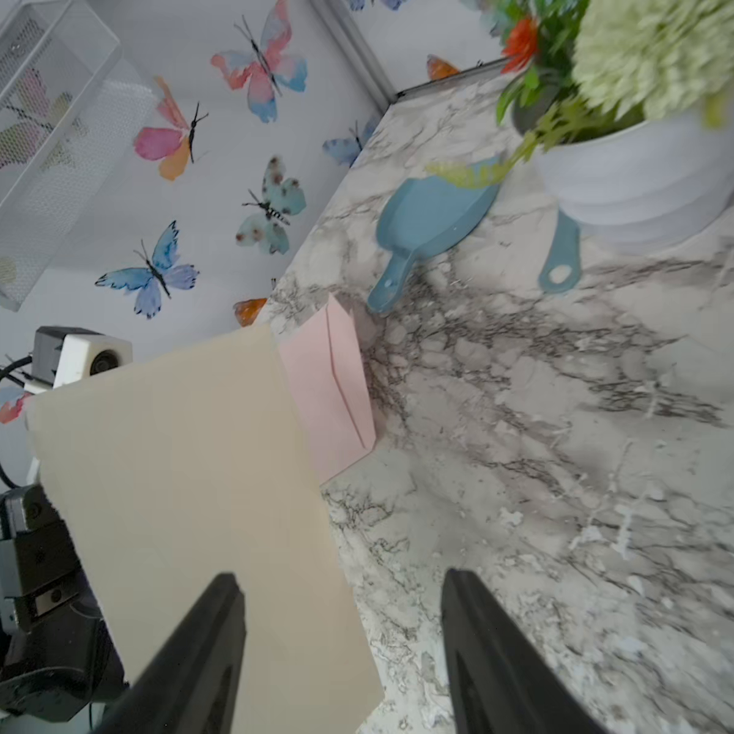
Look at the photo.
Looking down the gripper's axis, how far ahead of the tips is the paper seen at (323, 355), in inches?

14.9 in.

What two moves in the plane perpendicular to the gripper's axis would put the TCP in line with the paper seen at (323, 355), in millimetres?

13 mm left and 121 mm down.

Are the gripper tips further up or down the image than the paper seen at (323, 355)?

Down.

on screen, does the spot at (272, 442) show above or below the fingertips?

Above.

